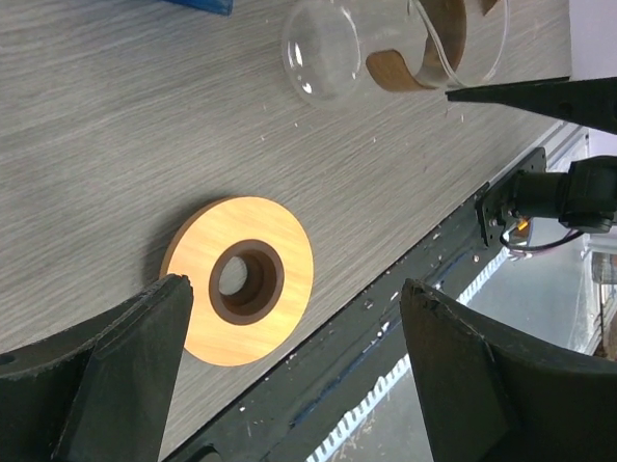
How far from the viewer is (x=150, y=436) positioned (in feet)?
0.350

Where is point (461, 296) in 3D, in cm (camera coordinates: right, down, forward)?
(19.7, 8.4, 52.5)

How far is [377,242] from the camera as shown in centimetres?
41.0

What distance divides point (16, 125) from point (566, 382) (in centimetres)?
25.6

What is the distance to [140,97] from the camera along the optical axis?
0.249 metres

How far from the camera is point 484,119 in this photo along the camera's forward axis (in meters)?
0.517

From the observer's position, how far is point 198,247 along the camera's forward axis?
0.258 m

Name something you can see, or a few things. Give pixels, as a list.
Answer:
- ring (287, 251)

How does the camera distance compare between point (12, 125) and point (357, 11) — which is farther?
point (357, 11)

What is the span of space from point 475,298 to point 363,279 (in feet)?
0.752

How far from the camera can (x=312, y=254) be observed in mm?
355

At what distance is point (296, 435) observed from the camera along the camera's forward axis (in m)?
0.363

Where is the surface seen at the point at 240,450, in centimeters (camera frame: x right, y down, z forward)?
(-5.5, 17.8, 32.7)

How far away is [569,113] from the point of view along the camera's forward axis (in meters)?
0.184

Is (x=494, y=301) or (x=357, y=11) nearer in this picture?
(x=357, y=11)

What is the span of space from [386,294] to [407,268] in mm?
41

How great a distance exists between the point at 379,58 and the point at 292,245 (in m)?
0.142
